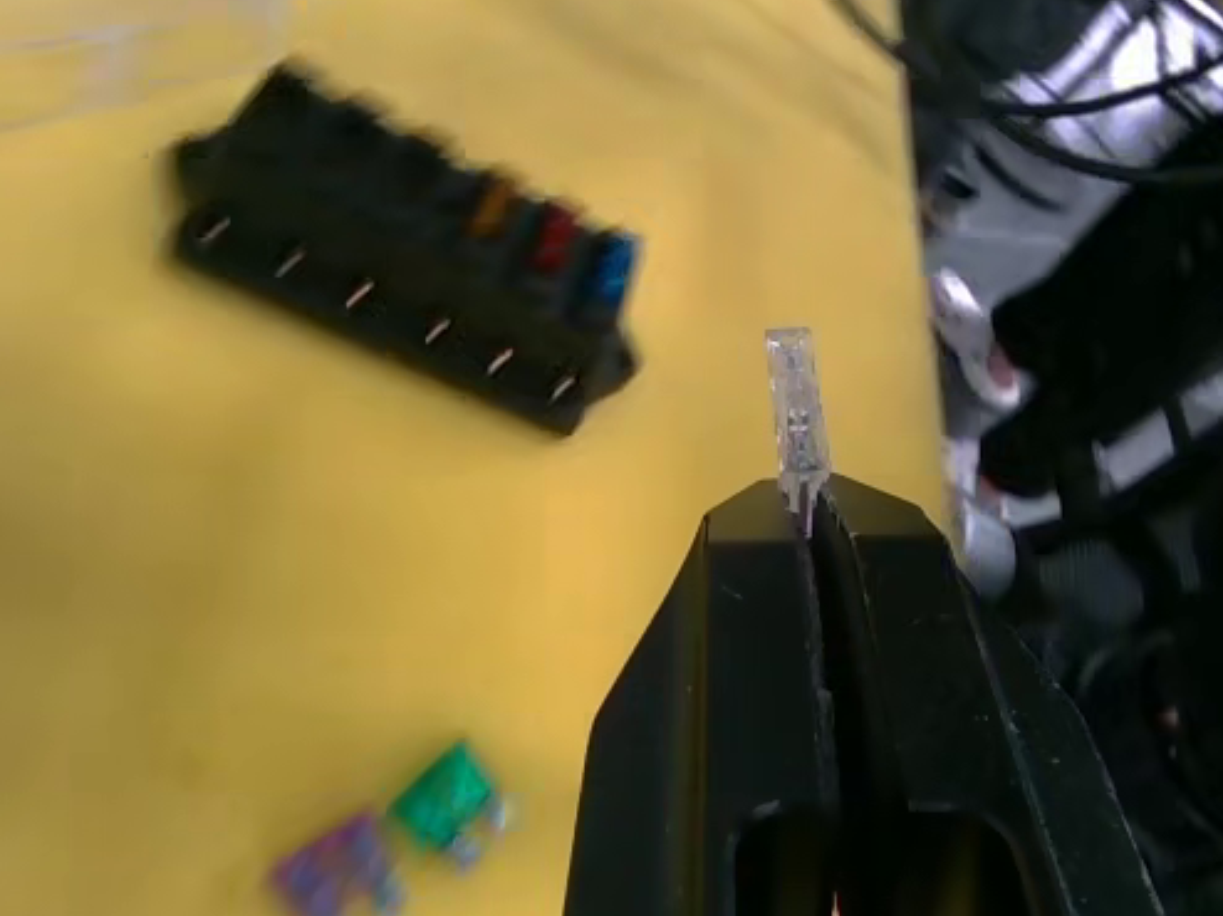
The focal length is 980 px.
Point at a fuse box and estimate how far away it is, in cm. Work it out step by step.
Position in the image: (402, 276)
Opposite edges: (186, 137), (635, 363)
Span in the image = sqrt((635 - 186)^2 + (363 - 137)^2) = 503 px
Real span ≈ 10.5 cm
Depth = focal length * real span / span in the image = 980 * 10.5 / 503 = 20.5 cm
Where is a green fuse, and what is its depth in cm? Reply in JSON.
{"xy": [439, 803], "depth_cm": 16.1}
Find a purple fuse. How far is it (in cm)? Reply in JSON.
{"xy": [330, 882], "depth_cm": 15.2}
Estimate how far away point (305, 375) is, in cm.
20.1
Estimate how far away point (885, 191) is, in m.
0.36
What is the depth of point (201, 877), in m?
0.14
